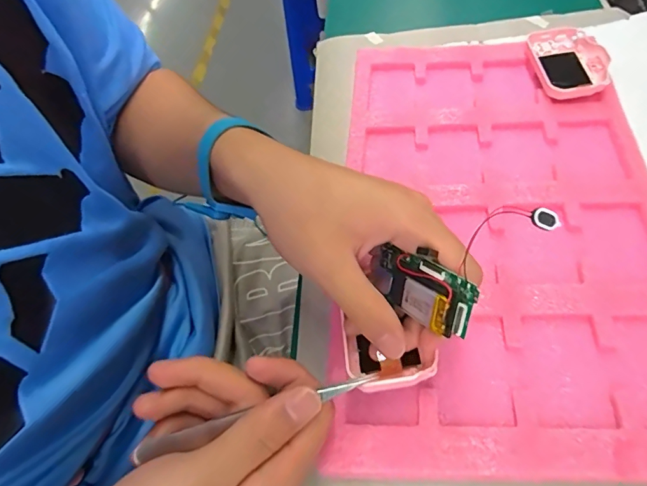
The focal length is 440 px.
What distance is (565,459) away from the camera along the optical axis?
22.0 centimetres

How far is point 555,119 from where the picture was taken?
1.127 ft

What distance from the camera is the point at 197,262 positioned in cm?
48.2

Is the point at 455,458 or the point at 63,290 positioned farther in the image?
the point at 63,290

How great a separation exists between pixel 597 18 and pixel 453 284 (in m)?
0.402

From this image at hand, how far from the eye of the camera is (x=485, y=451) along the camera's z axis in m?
0.231

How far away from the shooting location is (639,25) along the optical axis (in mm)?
397

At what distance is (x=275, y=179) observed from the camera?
0.252 m

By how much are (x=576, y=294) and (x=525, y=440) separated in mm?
96

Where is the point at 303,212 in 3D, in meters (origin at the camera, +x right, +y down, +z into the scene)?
(-0.010, -0.017, 0.236)

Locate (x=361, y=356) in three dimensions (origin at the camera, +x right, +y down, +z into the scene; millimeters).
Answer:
(23, 66, 260)

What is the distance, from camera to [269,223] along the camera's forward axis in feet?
0.828

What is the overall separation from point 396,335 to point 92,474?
292 millimetres

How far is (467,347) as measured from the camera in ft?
0.889

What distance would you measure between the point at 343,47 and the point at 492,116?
194 millimetres

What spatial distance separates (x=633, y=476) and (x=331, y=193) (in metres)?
0.209

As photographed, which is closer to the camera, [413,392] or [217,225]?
[413,392]

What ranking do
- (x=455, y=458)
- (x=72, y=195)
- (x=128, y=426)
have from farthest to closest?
1. (x=128, y=426)
2. (x=72, y=195)
3. (x=455, y=458)

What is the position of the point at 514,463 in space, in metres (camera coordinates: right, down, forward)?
(0.100, 0.115, 0.225)

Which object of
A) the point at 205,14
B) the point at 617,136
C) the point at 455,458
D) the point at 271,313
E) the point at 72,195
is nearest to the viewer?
the point at 455,458

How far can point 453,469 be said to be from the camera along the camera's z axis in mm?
229

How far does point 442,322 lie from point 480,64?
0.293 m

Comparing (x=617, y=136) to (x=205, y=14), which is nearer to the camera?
(x=617, y=136)
